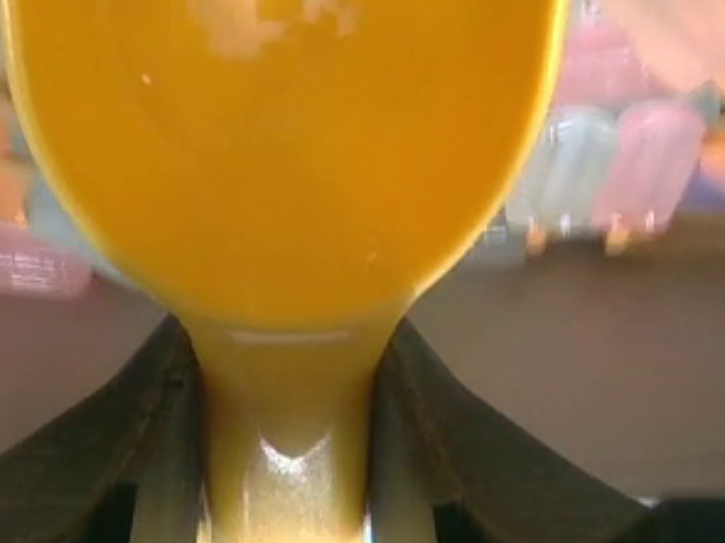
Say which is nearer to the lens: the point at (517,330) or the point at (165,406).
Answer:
The point at (165,406).
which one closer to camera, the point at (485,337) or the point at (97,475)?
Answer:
The point at (97,475).
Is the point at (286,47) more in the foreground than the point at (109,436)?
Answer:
Nope.
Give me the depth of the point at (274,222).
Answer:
11.3 cm.
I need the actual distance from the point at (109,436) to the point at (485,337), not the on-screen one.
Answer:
10.1 cm.
